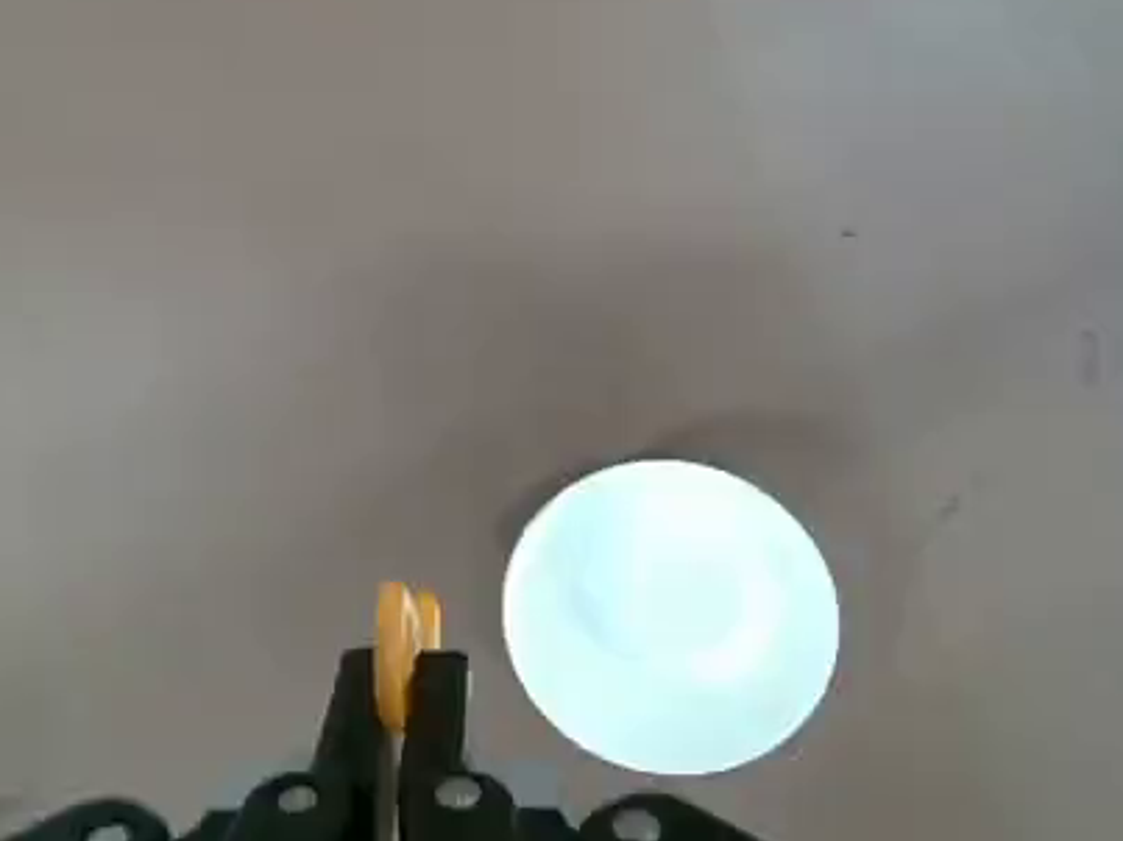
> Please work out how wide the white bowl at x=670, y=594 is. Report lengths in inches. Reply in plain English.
The span of the white bowl at x=670, y=594 from edge to edge is 4.7in.
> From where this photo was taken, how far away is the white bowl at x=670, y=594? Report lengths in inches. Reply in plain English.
The range from the camera to the white bowl at x=670, y=594 is 16.8in.
